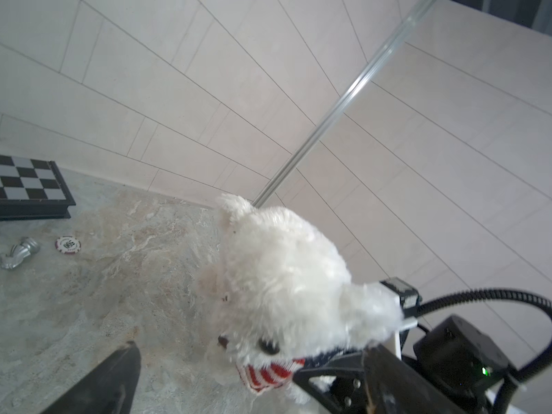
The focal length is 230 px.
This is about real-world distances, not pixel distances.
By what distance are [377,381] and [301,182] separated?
2.901 ft

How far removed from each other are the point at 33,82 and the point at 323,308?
63.5cm

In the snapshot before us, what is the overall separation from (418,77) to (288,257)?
0.85 metres

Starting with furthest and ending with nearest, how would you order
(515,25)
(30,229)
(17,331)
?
(515,25) > (30,229) > (17,331)

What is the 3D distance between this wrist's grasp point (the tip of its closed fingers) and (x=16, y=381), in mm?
376

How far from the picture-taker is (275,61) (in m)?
0.67

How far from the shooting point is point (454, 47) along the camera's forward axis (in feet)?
2.47

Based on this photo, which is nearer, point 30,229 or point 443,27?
point 30,229

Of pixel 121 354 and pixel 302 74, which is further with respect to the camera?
pixel 302 74

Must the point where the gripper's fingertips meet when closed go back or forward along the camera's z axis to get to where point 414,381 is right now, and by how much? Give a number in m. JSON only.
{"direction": "back", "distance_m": 0.020}

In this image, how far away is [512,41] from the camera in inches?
27.23

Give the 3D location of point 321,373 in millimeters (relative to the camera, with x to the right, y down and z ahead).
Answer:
(45, 158, 232)

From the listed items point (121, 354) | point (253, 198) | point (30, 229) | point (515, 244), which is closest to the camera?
point (121, 354)

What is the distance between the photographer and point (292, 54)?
0.69 metres

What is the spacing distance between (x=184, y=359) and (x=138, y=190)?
452mm

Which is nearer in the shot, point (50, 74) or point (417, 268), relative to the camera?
point (50, 74)

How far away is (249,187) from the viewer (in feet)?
3.20

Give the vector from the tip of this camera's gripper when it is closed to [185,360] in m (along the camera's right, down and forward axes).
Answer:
(-0.163, 0.219, 0.320)

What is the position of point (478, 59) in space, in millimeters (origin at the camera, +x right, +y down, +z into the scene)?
(540, -369, 719)

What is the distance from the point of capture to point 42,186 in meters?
0.40

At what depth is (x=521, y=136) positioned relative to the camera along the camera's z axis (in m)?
0.64

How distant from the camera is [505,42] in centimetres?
69.8

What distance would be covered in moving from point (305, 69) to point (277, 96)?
10.8cm

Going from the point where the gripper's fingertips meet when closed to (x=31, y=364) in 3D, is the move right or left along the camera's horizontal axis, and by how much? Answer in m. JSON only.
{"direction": "left", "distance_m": 0.312}

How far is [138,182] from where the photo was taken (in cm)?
67.4

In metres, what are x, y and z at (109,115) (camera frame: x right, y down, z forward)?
(-0.400, -0.204, 0.523)

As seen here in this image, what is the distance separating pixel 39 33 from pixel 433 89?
95.7 centimetres
